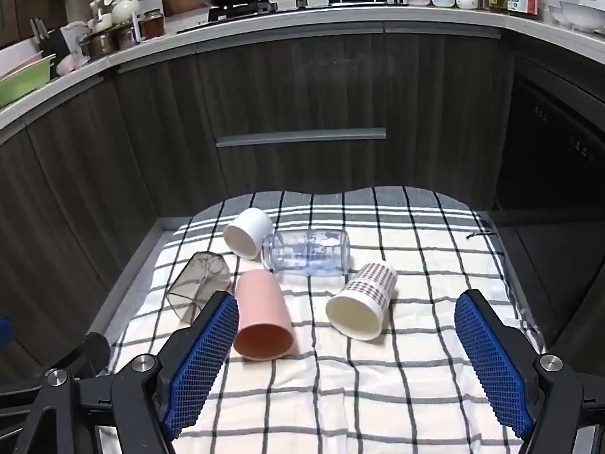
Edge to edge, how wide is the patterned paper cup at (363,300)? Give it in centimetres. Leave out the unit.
6.4
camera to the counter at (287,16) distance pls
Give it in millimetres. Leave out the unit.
830
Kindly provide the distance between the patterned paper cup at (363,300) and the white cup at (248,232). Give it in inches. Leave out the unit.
8.7
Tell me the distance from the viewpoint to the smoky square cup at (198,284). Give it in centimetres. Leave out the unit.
40.1
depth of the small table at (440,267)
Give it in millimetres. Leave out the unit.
490
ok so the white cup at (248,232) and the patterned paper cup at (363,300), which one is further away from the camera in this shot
white cup
